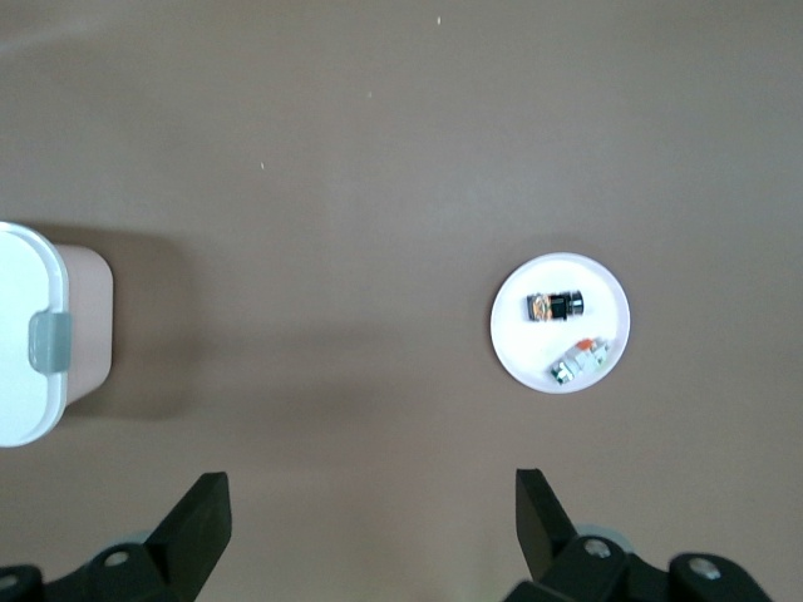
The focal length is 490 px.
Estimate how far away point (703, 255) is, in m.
0.645
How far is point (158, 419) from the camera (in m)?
0.667
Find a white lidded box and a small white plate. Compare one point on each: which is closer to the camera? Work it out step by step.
White lidded box: at (25, 378), depth ≈ 50.3 cm
Small white plate: at (515, 334), depth ≈ 65.0 cm
Compare the depths: 50.3 < 65.0
Closer: white lidded box
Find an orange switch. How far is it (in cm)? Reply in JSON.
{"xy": [555, 305], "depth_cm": 63.4}
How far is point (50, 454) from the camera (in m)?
0.672
